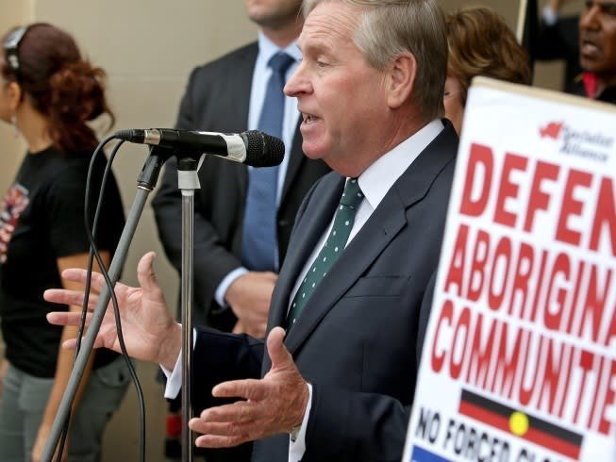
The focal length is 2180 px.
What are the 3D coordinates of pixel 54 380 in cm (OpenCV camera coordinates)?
(-78, 46, 669)

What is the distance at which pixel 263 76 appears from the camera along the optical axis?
6977mm

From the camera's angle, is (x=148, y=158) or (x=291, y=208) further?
(x=291, y=208)

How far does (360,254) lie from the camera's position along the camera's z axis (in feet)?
14.0

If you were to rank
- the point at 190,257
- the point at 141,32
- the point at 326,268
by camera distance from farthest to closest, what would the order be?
the point at 141,32 > the point at 326,268 > the point at 190,257

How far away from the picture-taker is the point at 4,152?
8.23m

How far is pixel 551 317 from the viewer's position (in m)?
2.91

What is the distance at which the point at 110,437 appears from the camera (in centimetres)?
898

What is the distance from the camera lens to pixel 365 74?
4502 millimetres

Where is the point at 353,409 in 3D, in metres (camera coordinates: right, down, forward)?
(0.08, 0.32, 3.91)

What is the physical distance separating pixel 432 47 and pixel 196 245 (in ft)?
7.84

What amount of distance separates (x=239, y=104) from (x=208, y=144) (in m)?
3.16

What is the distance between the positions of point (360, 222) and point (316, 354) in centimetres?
40

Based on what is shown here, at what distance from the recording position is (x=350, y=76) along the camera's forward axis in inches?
177

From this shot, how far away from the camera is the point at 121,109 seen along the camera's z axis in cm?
859

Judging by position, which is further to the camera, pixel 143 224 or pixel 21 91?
pixel 143 224

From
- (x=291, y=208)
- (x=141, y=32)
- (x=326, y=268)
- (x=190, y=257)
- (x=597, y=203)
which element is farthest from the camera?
(x=141, y=32)

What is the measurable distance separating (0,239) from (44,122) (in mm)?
417

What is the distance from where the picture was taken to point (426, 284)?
4.10 metres

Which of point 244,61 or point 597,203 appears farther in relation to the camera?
point 244,61

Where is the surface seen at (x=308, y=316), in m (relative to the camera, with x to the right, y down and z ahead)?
(0.00, 0.17, 4.26)

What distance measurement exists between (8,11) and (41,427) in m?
2.10

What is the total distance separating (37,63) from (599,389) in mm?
4242
